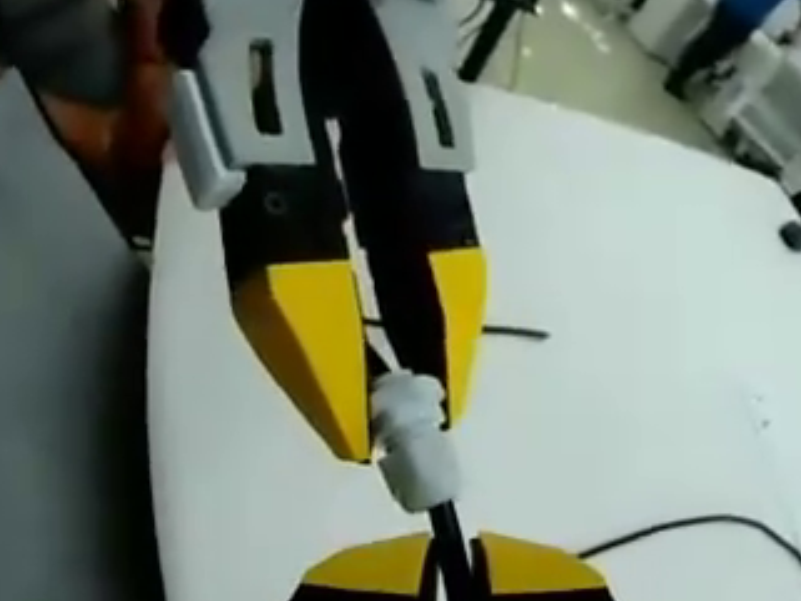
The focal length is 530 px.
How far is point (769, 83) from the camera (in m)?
2.18
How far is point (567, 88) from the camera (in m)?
2.63
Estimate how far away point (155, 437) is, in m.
0.28
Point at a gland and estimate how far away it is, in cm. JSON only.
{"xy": [417, 455], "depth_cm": 11.5}
